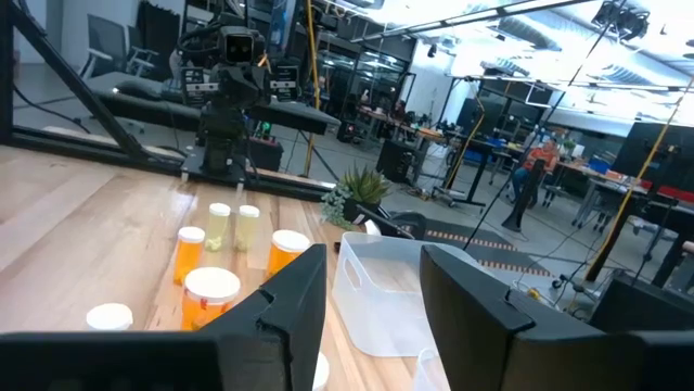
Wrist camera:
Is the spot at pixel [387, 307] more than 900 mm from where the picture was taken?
Nope.
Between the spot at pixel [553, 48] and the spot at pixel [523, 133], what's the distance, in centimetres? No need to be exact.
117
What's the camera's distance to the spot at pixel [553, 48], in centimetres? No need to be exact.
469
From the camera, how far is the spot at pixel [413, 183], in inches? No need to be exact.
200
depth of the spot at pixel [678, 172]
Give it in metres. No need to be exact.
2.23
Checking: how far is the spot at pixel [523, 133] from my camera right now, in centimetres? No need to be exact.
495
